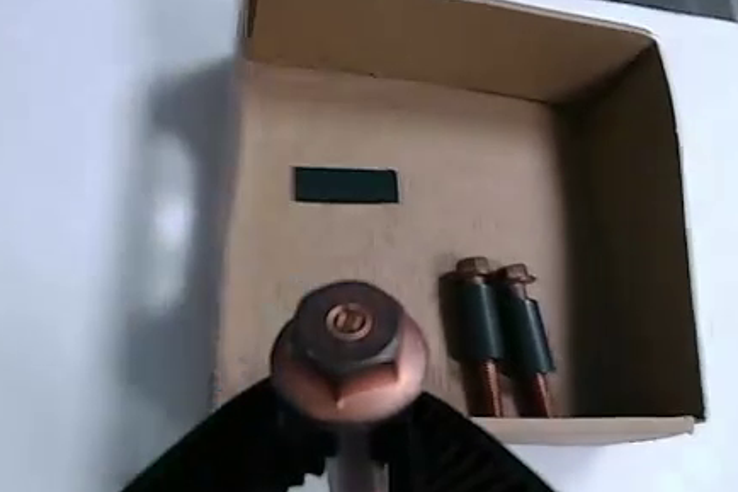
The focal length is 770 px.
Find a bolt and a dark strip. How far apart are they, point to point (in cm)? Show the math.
Bolt: at (347, 353), depth ≈ 11.2 cm
Dark strip: at (346, 188), depth ≈ 35.6 cm
Gap across the image ≈ 5.6 cm
Depth gap = 35.6 − 11.2 = 24.4 cm
Straight-line distance = √(gap across the image² + depth gap²) = √(5.6² + 24.4²) = 25.0 cm
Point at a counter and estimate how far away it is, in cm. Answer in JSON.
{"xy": [12, 215], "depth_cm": 31.5}
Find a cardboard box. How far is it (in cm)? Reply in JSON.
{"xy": [614, 215], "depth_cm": 37.2}
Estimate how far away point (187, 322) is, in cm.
32.0
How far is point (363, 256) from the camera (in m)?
0.348
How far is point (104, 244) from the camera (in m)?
0.322
